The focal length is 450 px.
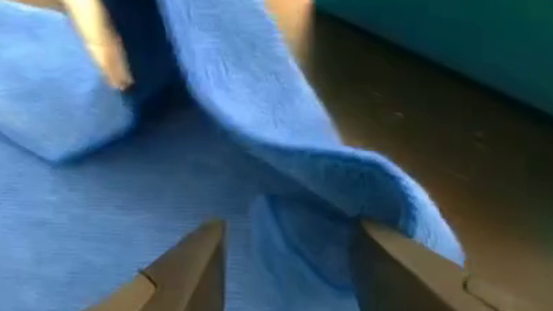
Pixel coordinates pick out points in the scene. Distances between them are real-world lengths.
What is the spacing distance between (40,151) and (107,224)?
0.049 metres

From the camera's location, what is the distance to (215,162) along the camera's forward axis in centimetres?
18.0

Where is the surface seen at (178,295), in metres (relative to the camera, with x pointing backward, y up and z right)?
(-0.065, -0.021, -0.015)

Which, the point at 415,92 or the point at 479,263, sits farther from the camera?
the point at 415,92

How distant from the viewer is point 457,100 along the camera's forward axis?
21.5 cm

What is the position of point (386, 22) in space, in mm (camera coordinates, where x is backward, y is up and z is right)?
(-232, 68, 56)

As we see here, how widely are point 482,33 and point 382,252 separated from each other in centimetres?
15.2

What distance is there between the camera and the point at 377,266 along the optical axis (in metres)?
0.089

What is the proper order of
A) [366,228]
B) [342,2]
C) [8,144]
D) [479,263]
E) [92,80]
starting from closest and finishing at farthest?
[366,228] < [479,263] < [8,144] < [92,80] < [342,2]

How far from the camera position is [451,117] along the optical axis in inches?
8.14

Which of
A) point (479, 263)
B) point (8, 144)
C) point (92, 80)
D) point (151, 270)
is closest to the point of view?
point (151, 270)

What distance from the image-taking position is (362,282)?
0.097 meters

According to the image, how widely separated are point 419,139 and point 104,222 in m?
0.134

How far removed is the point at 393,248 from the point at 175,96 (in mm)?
147

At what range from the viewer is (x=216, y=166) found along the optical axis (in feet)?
0.588

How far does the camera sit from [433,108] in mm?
210

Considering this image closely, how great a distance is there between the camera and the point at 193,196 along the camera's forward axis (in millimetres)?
169

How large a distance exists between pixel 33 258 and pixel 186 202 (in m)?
0.056

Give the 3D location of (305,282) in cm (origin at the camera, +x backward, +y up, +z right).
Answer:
(-14.4, -4.1, 0.9)

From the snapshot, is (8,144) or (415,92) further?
(415,92)

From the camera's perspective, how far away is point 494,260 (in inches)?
6.15

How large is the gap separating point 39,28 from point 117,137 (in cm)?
9.9
